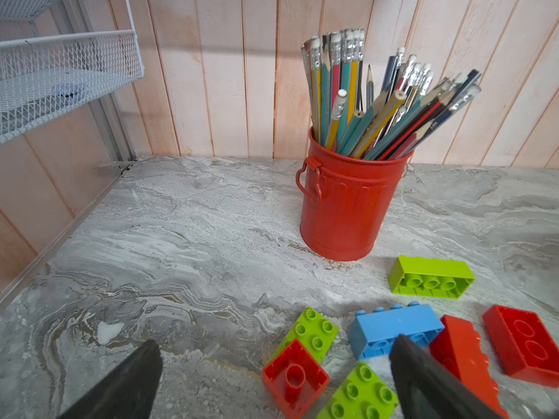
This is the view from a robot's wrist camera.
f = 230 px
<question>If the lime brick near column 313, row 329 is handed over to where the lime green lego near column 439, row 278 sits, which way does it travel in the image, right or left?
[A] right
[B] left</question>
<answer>[A]</answer>
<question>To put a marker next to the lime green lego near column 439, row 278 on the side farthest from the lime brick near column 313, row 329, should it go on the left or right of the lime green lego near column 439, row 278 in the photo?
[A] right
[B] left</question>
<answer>[A]</answer>
